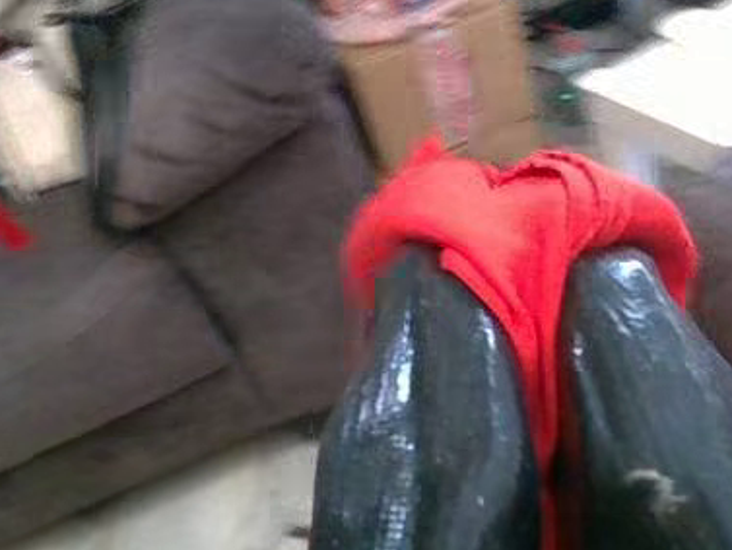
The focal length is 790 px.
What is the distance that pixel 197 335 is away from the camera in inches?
33.56

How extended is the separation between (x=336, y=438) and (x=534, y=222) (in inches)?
1.11

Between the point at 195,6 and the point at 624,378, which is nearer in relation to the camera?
the point at 624,378

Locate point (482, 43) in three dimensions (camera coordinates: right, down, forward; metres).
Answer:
(0.141, -0.280, 0.947)

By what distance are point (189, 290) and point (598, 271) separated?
79.2 centimetres

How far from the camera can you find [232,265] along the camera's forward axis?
2.726 ft

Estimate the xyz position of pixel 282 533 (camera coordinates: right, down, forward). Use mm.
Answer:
(-100, 311, 954)

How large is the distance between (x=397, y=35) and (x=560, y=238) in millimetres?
890

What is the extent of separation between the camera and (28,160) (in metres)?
0.866

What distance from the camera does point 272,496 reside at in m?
0.995

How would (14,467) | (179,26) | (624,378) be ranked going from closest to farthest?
(624,378) → (179,26) → (14,467)

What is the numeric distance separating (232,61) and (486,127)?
411 mm

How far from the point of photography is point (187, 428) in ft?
3.076

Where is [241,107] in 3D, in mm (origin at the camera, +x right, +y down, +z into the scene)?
(-110, -148, 704)

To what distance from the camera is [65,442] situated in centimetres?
89.2

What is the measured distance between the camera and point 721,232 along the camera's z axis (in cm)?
36.9

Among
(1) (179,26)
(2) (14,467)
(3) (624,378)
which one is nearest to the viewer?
(3) (624,378)

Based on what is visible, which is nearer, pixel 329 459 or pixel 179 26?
pixel 329 459

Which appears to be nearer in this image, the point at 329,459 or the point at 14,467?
the point at 329,459

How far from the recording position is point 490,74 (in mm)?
971

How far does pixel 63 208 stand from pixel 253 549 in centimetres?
45.1

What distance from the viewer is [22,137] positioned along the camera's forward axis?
851mm
